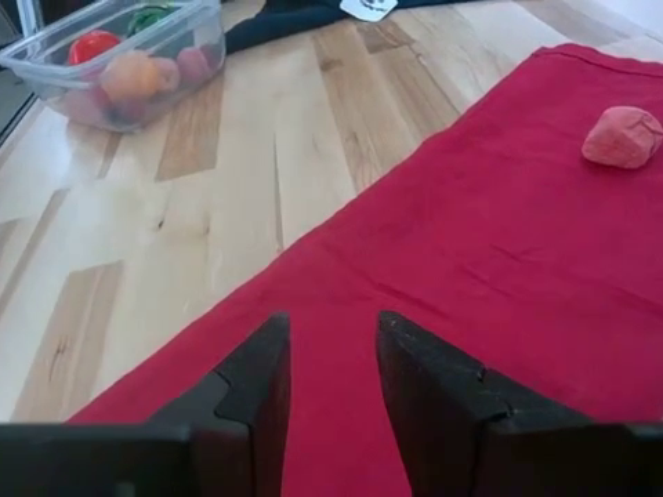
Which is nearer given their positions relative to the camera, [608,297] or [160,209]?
[608,297]

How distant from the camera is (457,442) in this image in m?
0.066

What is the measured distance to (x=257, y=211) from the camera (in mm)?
259

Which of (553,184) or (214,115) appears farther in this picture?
(214,115)

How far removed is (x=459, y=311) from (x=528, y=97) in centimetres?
16.3

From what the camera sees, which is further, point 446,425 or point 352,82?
point 352,82

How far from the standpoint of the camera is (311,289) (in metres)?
0.205

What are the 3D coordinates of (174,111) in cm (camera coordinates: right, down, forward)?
(-13.6, -11.9, 38.1)

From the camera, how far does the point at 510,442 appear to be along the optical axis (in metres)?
0.054

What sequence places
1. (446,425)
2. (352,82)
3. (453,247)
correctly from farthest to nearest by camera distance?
(352,82), (453,247), (446,425)

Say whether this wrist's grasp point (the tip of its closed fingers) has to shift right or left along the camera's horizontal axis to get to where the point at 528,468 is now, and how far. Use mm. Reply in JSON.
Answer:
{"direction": "right", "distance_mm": 20}

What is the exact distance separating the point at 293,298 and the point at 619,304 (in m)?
0.124

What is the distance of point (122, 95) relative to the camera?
0.335m

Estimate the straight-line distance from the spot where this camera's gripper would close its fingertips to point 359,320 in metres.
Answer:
0.080

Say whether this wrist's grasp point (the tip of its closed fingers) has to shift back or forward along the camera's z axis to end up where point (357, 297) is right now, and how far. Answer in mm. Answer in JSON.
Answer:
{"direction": "forward", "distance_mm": 89}

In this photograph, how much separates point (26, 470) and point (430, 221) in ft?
0.663

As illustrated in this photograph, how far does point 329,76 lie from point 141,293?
0.236 m

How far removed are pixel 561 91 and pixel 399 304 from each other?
0.178 m

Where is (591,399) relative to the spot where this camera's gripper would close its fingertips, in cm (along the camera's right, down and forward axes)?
(7.8, 2.7, 3.5)

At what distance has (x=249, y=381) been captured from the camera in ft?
0.227

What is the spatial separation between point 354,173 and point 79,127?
0.947ft

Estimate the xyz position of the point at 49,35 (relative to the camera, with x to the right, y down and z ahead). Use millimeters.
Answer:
(-270, -204, 408)

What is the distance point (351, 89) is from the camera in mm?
346

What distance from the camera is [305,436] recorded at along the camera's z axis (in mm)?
152

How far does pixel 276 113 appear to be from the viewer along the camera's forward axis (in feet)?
1.118

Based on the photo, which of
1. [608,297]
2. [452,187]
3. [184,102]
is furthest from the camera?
[184,102]

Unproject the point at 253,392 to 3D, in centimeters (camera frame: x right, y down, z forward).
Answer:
(-1.2, 2.1, 6.6)
